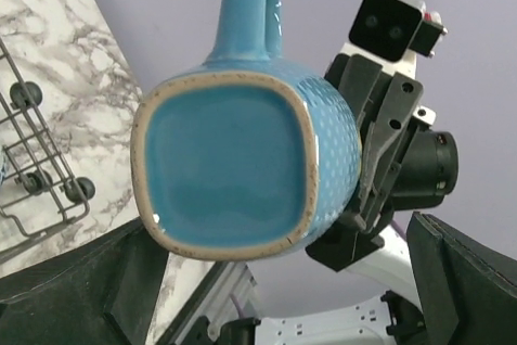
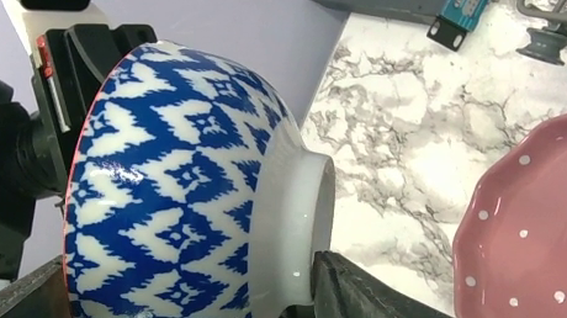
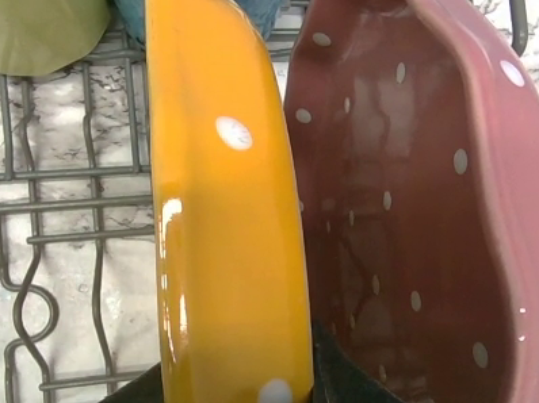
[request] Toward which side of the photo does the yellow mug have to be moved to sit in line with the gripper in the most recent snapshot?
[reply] right
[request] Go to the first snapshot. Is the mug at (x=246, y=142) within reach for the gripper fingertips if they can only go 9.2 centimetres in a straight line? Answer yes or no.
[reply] yes
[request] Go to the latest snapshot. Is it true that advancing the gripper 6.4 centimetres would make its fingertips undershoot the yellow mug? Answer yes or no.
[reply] yes
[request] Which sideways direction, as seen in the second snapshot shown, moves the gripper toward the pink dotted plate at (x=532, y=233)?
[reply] right
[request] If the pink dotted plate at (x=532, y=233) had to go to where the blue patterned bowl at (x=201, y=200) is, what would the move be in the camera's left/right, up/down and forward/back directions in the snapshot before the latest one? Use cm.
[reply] left by 21.4 centimetres, up by 2.1 centimetres, back by 20.0 centimetres
